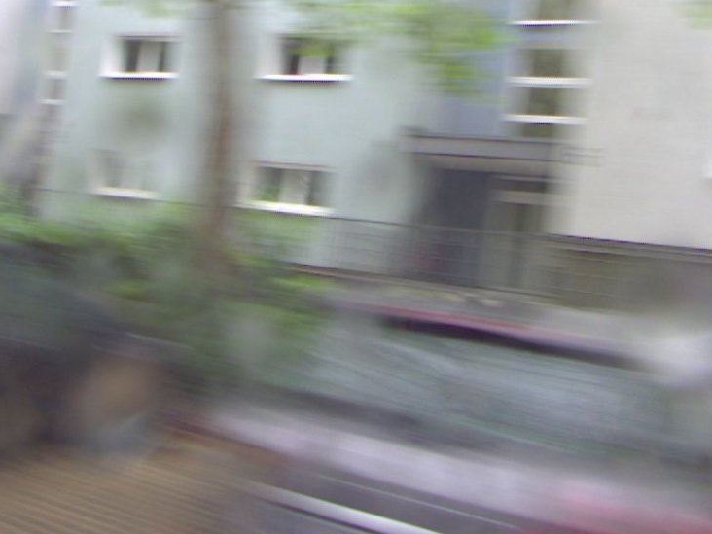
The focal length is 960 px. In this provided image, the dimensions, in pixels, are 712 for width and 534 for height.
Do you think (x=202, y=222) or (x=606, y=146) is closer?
(x=202, y=222)

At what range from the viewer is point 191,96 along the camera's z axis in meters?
21.7

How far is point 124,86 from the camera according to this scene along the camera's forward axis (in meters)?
22.6

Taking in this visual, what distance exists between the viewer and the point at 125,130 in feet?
73.8

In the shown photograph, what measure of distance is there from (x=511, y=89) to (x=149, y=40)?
865cm

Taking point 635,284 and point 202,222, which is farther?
point 635,284

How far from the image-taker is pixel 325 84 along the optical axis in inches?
794

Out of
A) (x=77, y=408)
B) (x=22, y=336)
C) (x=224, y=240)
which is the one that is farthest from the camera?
(x=224, y=240)

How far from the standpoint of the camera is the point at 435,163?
20594 mm

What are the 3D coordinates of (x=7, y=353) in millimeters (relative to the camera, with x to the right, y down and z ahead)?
(-2172, 518, 5812)

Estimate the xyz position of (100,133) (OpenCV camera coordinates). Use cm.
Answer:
(-620, -310, 2282)

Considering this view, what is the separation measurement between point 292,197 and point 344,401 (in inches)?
700

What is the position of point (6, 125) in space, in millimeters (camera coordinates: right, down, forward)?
(-9123, -3533, 24388)

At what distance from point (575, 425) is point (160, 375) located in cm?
502

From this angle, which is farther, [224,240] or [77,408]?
[224,240]

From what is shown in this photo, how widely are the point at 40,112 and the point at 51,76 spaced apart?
105 centimetres

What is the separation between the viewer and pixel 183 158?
21.7 metres

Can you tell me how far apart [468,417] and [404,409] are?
280mm

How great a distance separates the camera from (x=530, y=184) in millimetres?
21540

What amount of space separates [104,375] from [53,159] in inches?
714

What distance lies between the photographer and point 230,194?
8.83 meters

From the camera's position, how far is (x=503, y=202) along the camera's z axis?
20.6 m

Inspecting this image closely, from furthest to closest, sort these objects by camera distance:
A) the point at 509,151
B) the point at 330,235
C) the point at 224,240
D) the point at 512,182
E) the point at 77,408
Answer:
the point at 512,182 → the point at 330,235 → the point at 509,151 → the point at 224,240 → the point at 77,408
